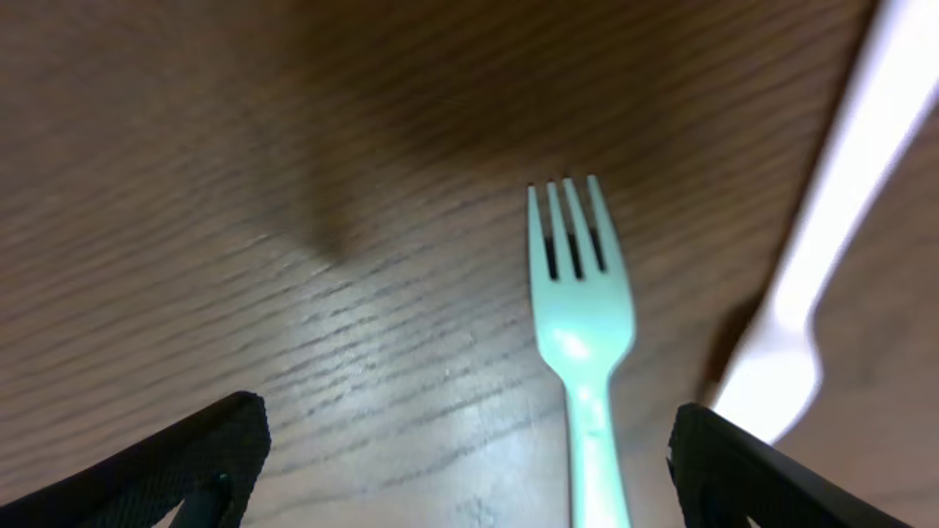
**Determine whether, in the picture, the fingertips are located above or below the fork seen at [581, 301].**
below

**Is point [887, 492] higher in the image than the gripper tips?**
no

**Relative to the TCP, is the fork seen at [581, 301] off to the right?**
yes

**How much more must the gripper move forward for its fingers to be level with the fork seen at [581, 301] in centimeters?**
4.1 cm

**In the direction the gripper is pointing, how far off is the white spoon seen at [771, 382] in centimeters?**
3.9 cm

